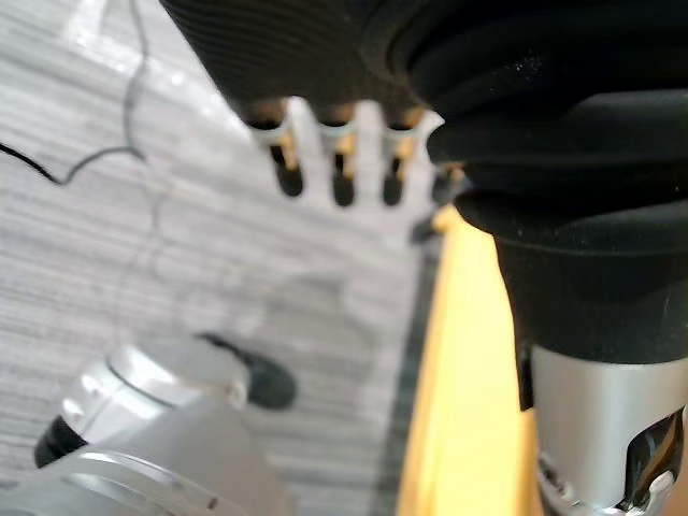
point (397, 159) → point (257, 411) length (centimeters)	48.4
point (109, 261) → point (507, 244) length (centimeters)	56.7
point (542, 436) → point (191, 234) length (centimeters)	54.1
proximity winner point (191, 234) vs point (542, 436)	point (542, 436)
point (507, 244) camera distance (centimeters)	7.9
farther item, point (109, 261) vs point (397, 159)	point (109, 261)
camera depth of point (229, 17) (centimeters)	7.3
